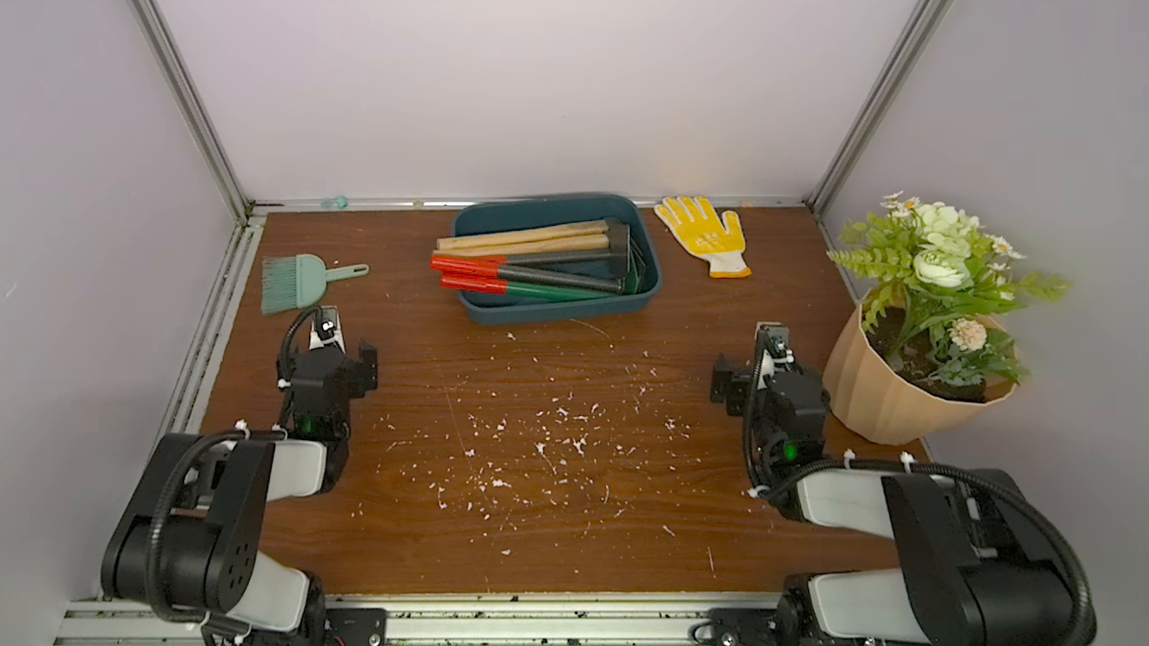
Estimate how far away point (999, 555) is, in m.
0.458
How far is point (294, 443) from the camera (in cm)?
63.4
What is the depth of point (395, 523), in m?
0.848
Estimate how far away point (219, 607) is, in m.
0.444
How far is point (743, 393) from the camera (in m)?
0.839
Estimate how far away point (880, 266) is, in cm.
75.0
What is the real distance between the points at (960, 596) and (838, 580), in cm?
20.6
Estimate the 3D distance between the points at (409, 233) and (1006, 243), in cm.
91.7
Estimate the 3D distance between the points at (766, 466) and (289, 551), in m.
0.635
